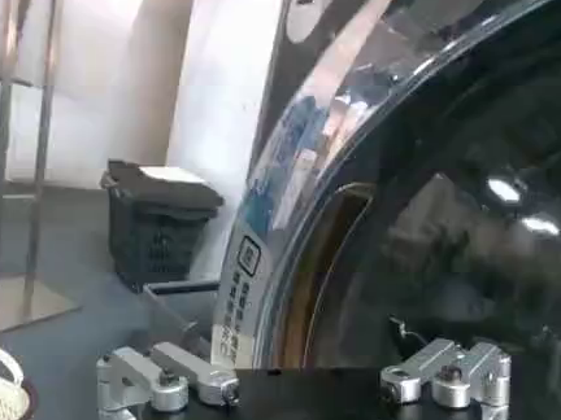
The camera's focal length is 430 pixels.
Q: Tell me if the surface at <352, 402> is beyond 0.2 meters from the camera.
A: no
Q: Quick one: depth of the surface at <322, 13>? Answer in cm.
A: 28.0 centimeters
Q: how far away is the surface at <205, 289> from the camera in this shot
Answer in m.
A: 1.208 meters
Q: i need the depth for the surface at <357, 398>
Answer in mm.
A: 130 millimeters
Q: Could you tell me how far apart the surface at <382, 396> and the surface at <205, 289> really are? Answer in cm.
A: 111.7 centimeters
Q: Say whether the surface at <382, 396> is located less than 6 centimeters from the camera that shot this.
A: no
